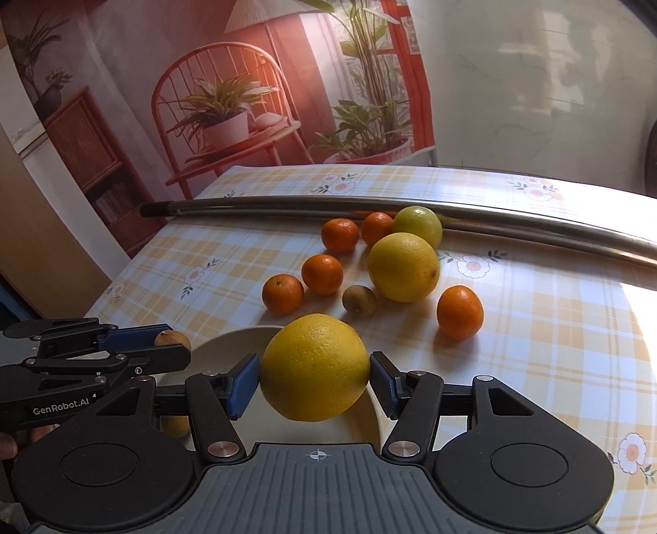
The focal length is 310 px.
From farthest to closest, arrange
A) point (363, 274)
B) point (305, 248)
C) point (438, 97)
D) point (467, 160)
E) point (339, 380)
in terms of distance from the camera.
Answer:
point (467, 160)
point (438, 97)
point (305, 248)
point (363, 274)
point (339, 380)

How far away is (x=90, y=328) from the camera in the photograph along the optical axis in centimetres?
18.3

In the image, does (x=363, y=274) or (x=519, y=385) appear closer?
(x=519, y=385)

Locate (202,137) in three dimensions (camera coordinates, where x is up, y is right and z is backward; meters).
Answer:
(0.452, -0.344, -0.805)

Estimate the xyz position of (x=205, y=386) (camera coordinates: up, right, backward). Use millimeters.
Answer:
(-31, -35, -89)

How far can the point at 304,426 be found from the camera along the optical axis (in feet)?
0.65

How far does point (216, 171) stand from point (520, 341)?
939 mm

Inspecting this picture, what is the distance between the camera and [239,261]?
0.36m

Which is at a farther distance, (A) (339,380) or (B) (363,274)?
(B) (363,274)

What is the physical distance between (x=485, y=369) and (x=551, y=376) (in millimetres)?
53

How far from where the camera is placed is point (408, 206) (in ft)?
0.97

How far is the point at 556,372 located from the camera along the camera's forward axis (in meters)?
0.16

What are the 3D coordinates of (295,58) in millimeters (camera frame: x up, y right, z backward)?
(678, -59, -723)

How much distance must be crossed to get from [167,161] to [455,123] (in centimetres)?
113.0

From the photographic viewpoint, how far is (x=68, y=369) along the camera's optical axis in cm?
12.7

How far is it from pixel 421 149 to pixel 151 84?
961 millimetres

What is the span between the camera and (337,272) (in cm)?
26.5

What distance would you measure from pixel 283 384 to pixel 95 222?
1.09 meters

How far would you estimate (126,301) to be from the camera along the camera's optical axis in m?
0.39

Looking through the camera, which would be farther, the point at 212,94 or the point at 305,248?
the point at 212,94

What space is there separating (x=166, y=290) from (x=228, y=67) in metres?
0.71

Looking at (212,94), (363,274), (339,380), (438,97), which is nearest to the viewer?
(339,380)

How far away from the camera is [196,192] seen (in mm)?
920
